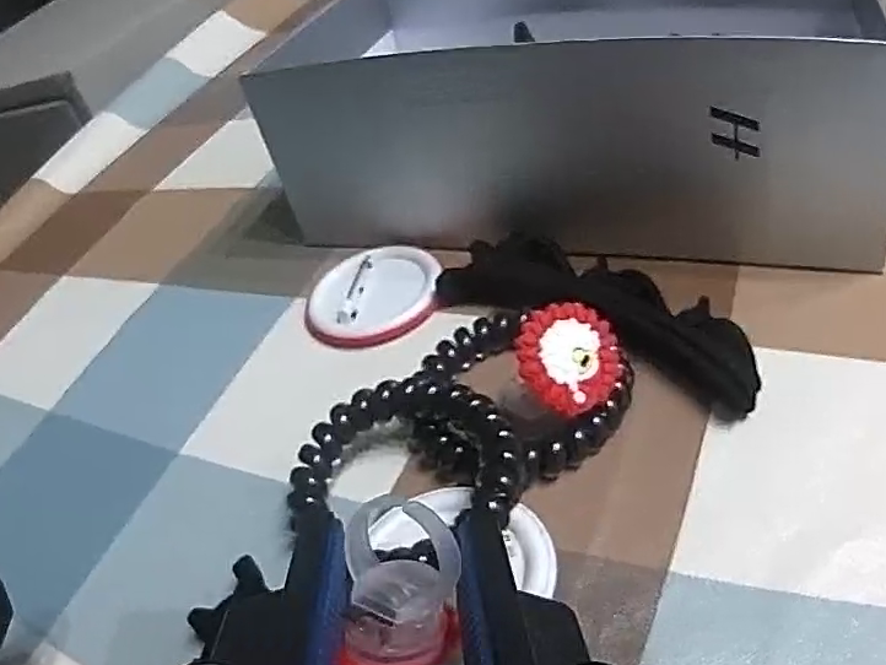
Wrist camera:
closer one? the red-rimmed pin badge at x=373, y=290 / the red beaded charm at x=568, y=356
the red beaded charm
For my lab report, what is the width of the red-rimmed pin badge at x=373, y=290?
~40 millimetres
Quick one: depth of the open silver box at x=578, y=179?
~190 millimetres
